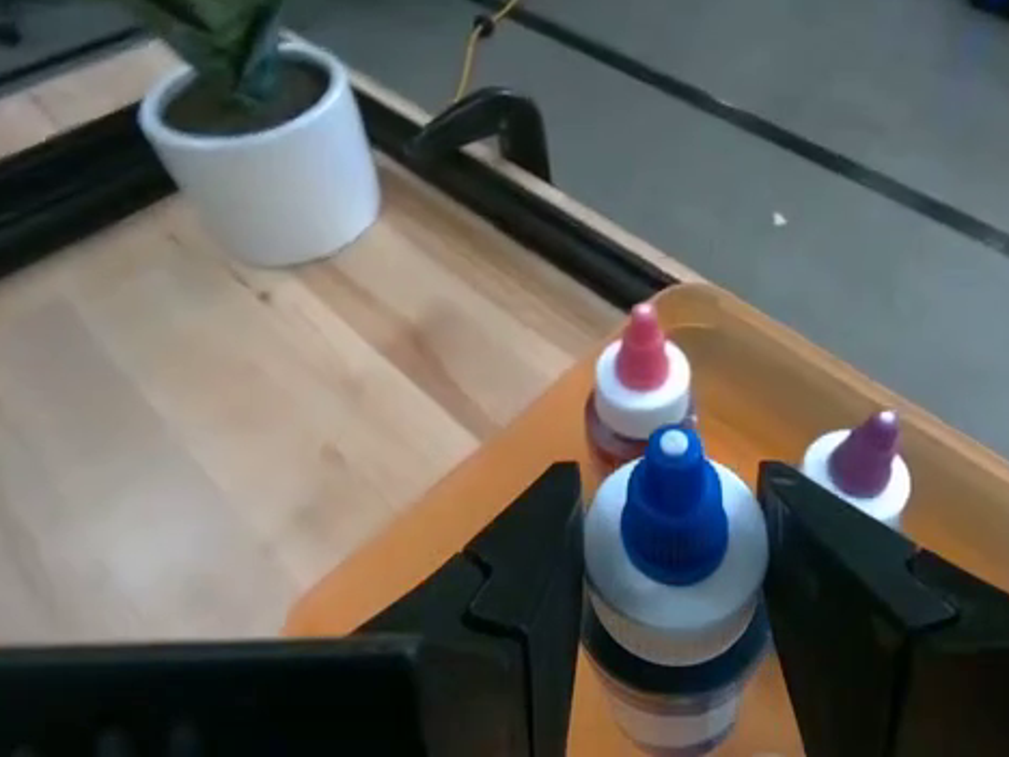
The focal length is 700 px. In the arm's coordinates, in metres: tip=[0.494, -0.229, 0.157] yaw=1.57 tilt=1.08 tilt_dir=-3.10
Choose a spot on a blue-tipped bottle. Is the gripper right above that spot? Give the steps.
Blue-tipped bottle: at (675, 544)
Where the gripper would land: (673, 740)
Offset right in the image ≈ -0.001 m
Offset up in the image ≈ -0.016 m (measured in the arm's xy plane; from this camera angle, the point appears above the landing spot)
Image right, in the arm's axes = (cos(yaw), sin(yaw)) = (cos(1.57), sin(1.57)) = (0.001, 1.000)
Image up, in the arm's axes = (-sin(yaw), cos(yaw)) = (-1.000, 0.001)
Move = offset right * image right + offset up * image up = -0.001 * (0.001, 1.000) + (-0.016) * (-1.000, 0.001) = (0.016, -0.001) m
Goal = tip + move = (0.494, -0.229) + (0.016, -0.001) = (0.510, -0.230) m
Length of the move = sqrt(0.016^2 + (-0.001)^2) = 0.016 m
Lined up (within 0.02 m)? 0.016 < 0.02, so yes
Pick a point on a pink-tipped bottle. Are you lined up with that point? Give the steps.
Pink-tipped bottle: at (643, 376)
Where the gripper would land: (673, 740)
Offset right in the image ≈ -0.005 m
Offset up in the image ≈ 0.065 m
Image right, in the arm's axes = (cos(yaw), sin(yaw)) = (cos(1.57), sin(1.57)) = (0.001, 1.000)
Image up, in the arm's axes = (-sin(yaw), cos(yaw)) = (-1.000, 0.001)
Move = offset right * image right + offset up * image up = -0.005 * (0.001, 1.000) + 0.065 * (-1.000, 0.001) = (-0.065, -0.005) m
Goal = tip + move = (0.494, -0.229) + (-0.065, -0.005) = (0.429, -0.234) m
Length of the move = sqrt((-0.065)^2 + (-0.005)^2) = 0.065 m
Lined up (within 0.02 m)? 0.065 >= 0.02, so no
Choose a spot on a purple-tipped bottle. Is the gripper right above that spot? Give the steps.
Purple-tipped bottle: at (852, 464)
Where the gripper would land: (673, 740)
Offset right in the image ≈ 0.046 m
Offset up in the image ≈ 0.037 m
Image right, in the arm's axes = (cos(yaw), sin(yaw)) = (cos(1.57), sin(1.57)) = (0.001, 1.000)
Image up, in the arm's axes = (-sin(yaw), cos(yaw)) = (-1.000, 0.001)
Move = offset right * image right + offset up * image up = 0.046 * (0.001, 1.000) + 0.037 * (-1.000, 0.001) = (-0.037, 0.046) m
Goal = tip + move = (0.494, -0.229) + (-0.037, 0.046) = (0.457, -0.183) m
Length of the move = sqrt((-0.037)^2 + 0.046^2) = 0.059 m
Lined up (within 0.02 m)? 0.059 >= 0.02, so no
